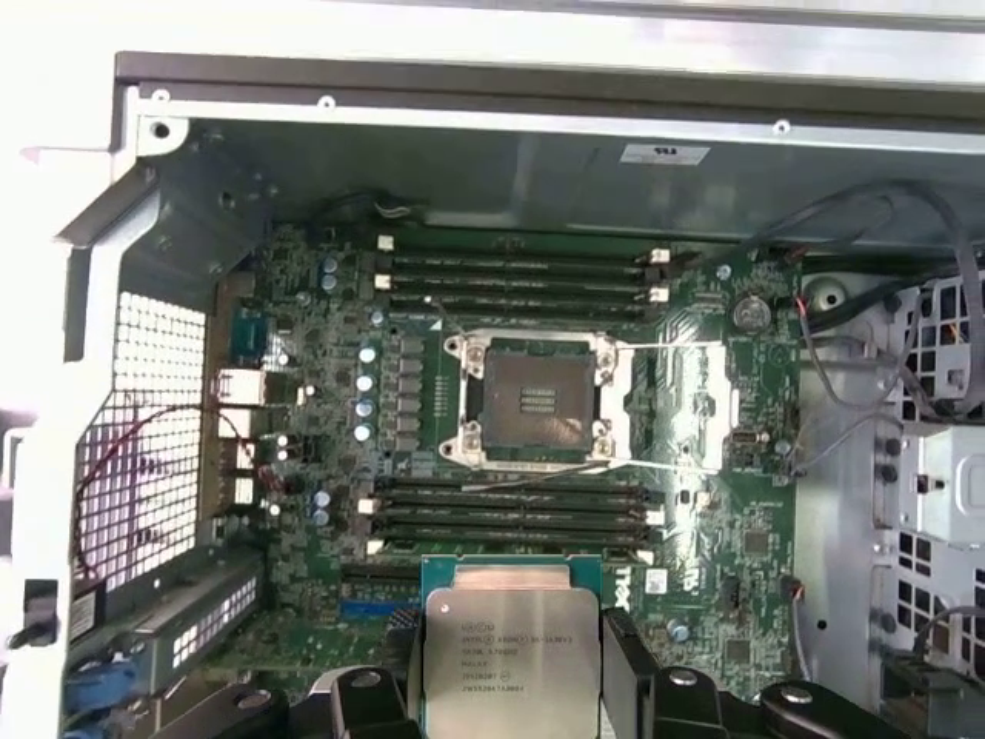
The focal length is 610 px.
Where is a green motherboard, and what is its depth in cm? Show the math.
Position in the image: (514, 393)
Edges: (271, 456), (784, 470)
Apparent size = √((784 − 271)² + (470 − 456)²) = 513 px
True size ≈ 27.6 cm
Distance = focal length × true size ÷ apparent size = 610 × 27.6 ÷ 513 = 32.8 cm
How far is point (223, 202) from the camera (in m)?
0.243
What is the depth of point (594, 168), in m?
0.241
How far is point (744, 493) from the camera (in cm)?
33.0
